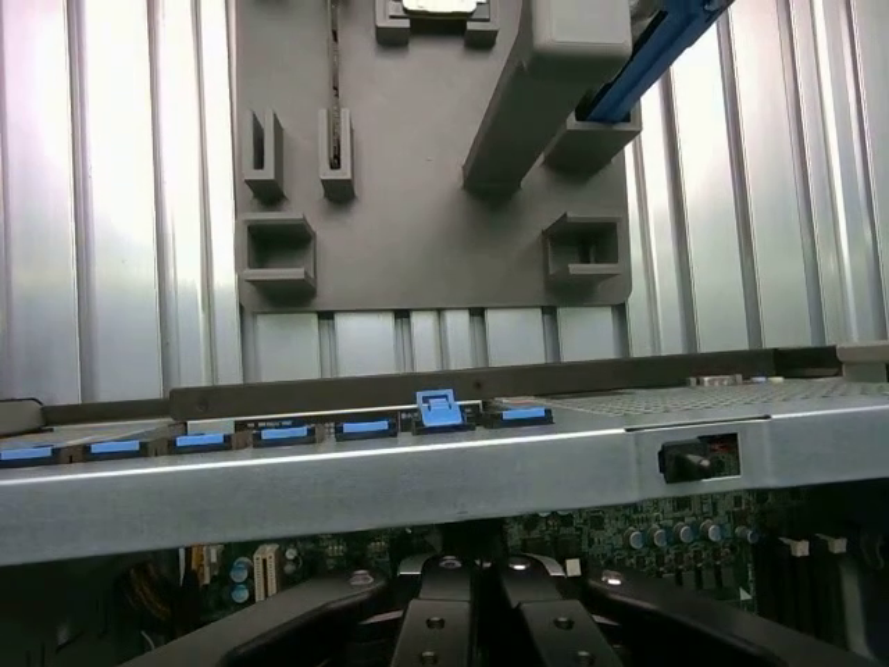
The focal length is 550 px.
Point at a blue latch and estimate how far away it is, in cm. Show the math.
Location: (439, 410)
Edges: (420, 410), (458, 406)
Size in pixels = √((458 − 420)² + (410 − 406)²) = 38 px
Actual size ≈ 1.1 cm
Depth = focal length × actual size ÷ size in pixels = 550 × 1.1 ÷ 38 = 15.9 cm
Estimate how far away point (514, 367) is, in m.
0.281
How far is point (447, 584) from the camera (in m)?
0.097
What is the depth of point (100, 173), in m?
0.285
